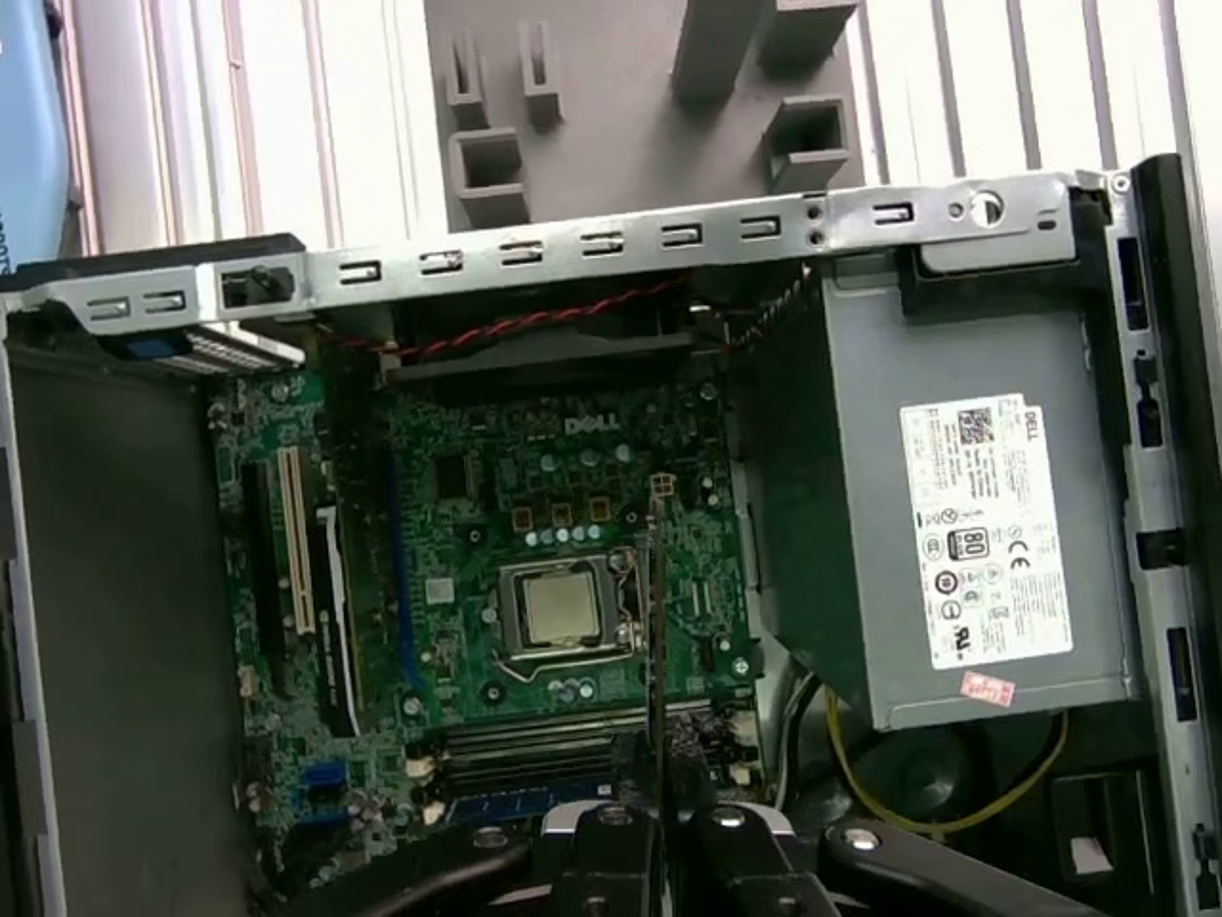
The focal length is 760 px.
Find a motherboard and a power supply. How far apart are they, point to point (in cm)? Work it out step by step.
Motherboard: pixel (461, 497), depth ≈ 35.9 cm
Power supply: pixel (917, 518), depth ≈ 22.1 cm
Difference in the image plane ≈ 16.0 cm
Depth difference = 35.9 - 22.1 = 13.8 cm
Distance = √(difference in the image plane² + depth difference²) = √(16.0² + 13.8²) = 21.1 cm
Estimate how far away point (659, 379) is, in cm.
33.8
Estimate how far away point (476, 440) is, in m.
0.36
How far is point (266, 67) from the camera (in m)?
0.37
